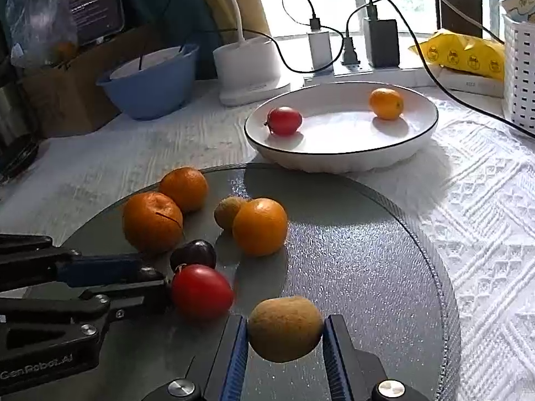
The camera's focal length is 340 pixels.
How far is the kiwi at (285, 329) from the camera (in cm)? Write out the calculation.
Actual span ≈ 2.3 cm
Edges: (282, 297), (289, 361)
Apparent span = √((289 - 282)² + (361 - 297)²) = 64 px
Depth = focal length · actual span / apparent span = 340 · 2.3 / 64 = 12.2 cm
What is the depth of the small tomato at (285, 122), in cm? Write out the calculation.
Actual span ≈ 3.2 cm
Edges: (267, 116), (300, 127)
Apparent span = √((300 - 267)² + (127 - 116)²) = 35 px
Depth = focal length · actual span / apparent span = 340 · 3.2 / 35 = 31.1 cm
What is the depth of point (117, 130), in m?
0.455
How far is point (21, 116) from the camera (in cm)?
45.7
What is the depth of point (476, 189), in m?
0.223
